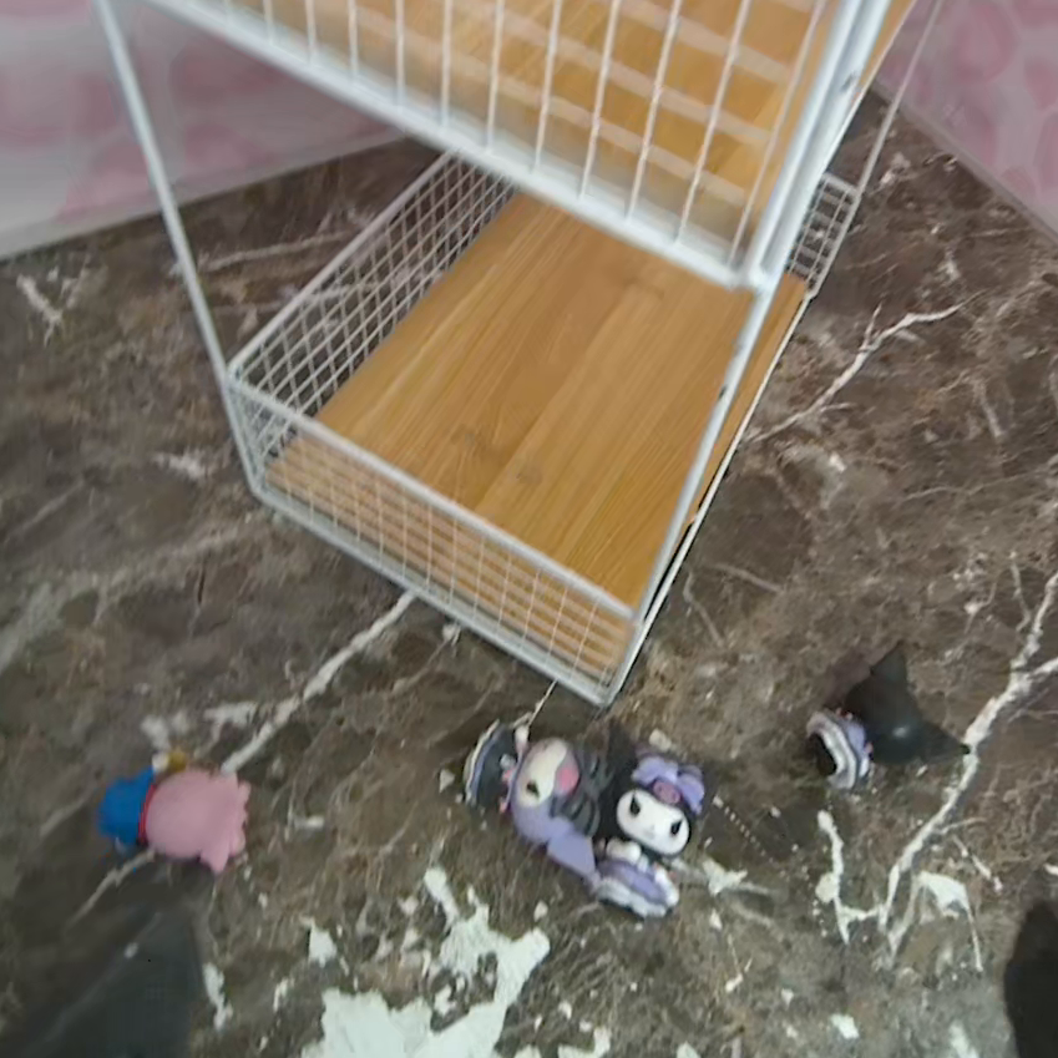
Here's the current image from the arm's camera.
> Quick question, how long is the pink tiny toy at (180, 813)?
5.1 cm
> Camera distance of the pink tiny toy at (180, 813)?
30.8 cm
